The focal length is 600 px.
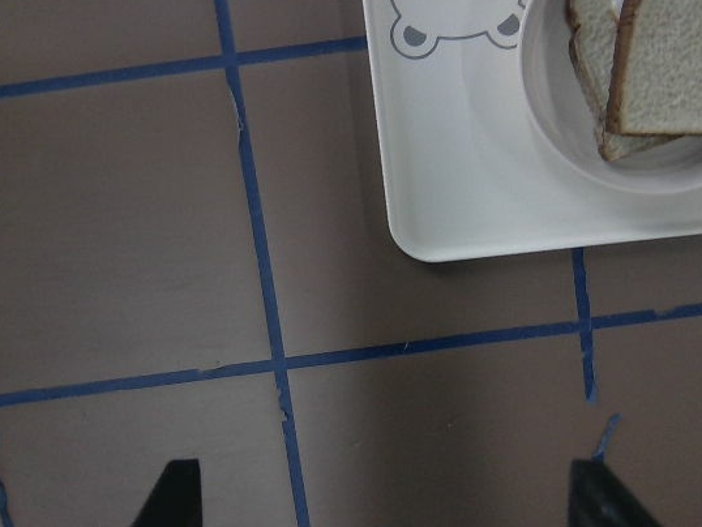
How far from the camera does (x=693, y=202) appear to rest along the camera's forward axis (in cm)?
47.0

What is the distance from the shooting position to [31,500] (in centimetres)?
48.2

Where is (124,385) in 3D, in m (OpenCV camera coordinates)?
(-0.179, 0.097, 0.475)

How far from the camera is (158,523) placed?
0.115 metres

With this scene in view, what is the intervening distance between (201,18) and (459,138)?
0.215 metres

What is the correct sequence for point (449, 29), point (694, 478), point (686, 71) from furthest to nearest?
point (694, 478) > point (449, 29) > point (686, 71)

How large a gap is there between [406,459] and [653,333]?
0.216 meters

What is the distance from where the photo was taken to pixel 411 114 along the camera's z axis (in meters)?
0.460

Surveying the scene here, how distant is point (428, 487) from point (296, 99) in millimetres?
322

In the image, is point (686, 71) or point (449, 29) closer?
point (686, 71)

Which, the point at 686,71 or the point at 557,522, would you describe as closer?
the point at 686,71

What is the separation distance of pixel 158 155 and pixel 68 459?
0.253 meters

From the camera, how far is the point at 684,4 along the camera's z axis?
0.400m

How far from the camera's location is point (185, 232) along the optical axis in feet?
1.527

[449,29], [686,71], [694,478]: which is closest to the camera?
[686,71]

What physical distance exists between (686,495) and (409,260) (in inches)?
11.41

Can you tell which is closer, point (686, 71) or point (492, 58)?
point (686, 71)

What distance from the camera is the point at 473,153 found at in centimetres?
46.4

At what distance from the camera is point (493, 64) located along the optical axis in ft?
1.504

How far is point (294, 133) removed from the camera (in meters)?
0.461

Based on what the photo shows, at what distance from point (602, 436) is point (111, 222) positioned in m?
0.417

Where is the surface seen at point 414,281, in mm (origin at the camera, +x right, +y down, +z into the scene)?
(49, 14, 473)

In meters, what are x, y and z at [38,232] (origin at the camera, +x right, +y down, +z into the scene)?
(-0.242, -0.024, 0.462)
